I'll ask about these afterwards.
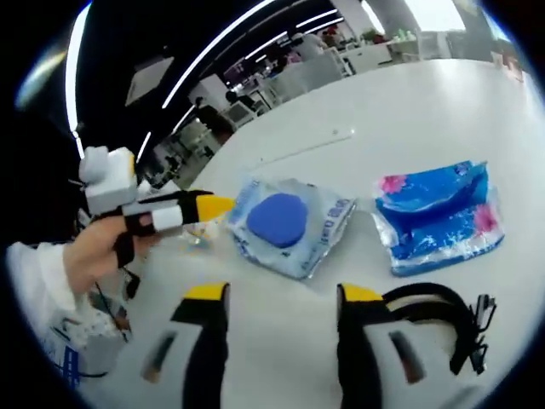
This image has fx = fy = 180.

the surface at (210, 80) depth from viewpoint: 4.25 m
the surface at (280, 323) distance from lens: 0.15 m
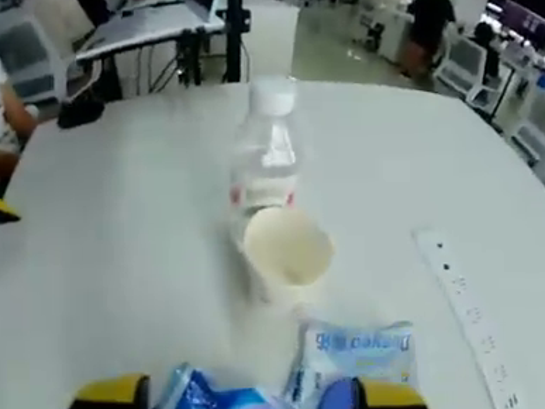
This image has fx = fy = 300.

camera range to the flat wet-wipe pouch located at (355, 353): 0.23 m
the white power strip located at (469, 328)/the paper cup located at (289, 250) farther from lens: the white power strip
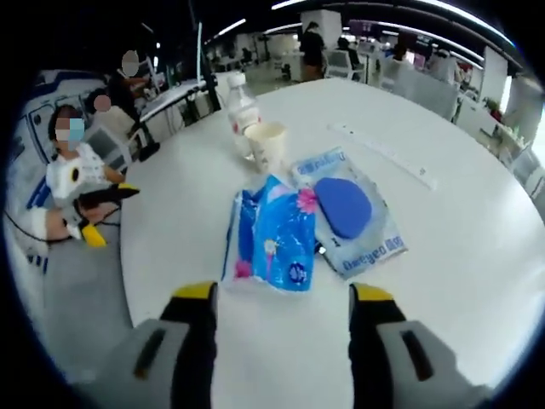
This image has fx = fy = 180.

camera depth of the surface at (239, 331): 0.17 m
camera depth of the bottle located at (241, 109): 0.27 m
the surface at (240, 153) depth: 0.37 m
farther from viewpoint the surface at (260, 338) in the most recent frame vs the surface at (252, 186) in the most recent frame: the surface at (252, 186) in the most recent frame
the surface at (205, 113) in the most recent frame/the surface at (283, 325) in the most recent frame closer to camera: the surface at (283, 325) in the most recent frame
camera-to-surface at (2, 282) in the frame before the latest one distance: 0.23 m
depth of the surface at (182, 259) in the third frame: 0.24 m
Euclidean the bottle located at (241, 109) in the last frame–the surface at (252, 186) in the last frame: 0.14 m
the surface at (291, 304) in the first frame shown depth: 0.16 m
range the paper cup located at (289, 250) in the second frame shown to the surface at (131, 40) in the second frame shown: 0.45 m
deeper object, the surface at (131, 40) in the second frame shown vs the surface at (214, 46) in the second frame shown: the surface at (214, 46) in the second frame shown
